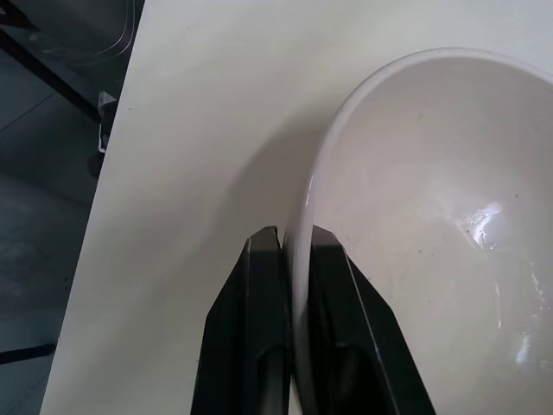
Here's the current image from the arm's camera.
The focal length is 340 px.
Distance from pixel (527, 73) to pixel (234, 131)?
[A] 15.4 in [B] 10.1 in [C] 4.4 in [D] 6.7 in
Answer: [C]
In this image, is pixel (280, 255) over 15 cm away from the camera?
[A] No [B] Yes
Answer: [A]
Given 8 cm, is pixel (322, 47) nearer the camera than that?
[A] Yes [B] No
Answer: [B]
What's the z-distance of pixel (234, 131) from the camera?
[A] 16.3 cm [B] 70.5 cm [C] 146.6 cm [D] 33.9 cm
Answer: [A]
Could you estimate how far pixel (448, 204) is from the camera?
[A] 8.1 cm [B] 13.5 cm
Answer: [B]
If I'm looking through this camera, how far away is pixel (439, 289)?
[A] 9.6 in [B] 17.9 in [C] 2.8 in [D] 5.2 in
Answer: [D]
